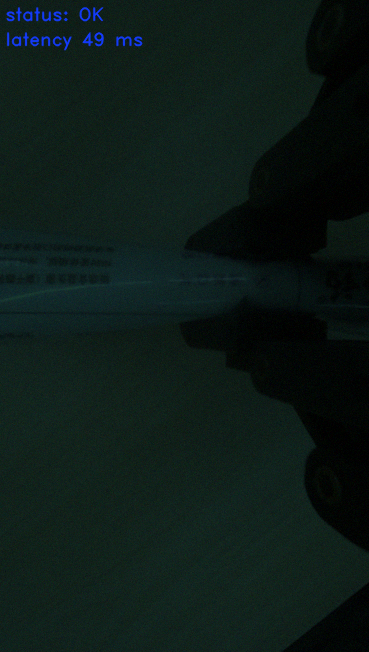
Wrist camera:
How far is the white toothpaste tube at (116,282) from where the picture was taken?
7.8 cm
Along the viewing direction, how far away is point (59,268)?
7.6 cm
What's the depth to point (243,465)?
14.5 cm
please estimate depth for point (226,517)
14.6 cm
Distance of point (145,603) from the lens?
14.7 cm
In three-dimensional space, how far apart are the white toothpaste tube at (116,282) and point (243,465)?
10.6 cm
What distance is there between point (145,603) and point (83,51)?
24.3 cm
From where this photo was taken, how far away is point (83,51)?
14.3 cm
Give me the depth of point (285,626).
14.6 cm
